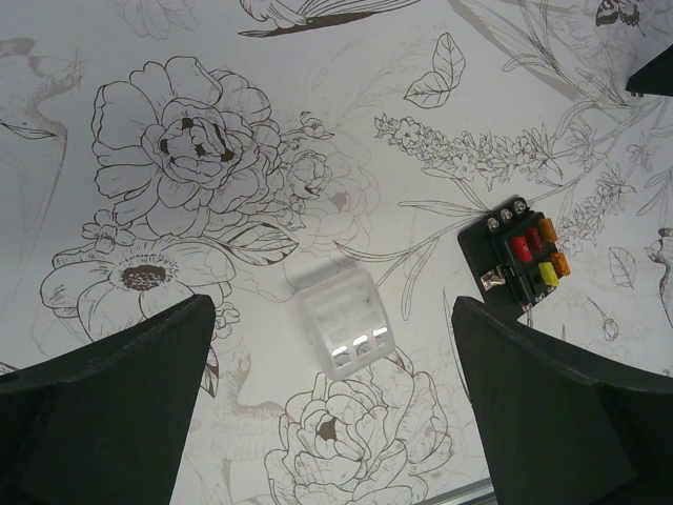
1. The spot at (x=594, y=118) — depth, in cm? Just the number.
36.3
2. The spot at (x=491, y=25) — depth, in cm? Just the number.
32.0
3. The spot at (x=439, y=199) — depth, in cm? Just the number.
30.4
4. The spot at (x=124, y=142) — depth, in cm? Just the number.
22.8
